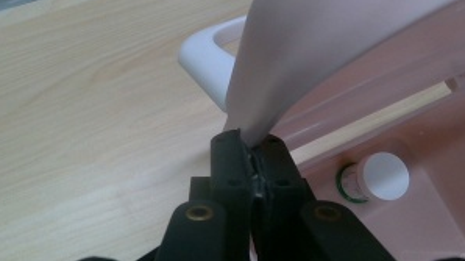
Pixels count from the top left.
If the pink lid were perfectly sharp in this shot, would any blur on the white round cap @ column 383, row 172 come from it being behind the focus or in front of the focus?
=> behind the focus
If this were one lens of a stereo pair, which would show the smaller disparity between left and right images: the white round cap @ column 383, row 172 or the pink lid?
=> the white round cap
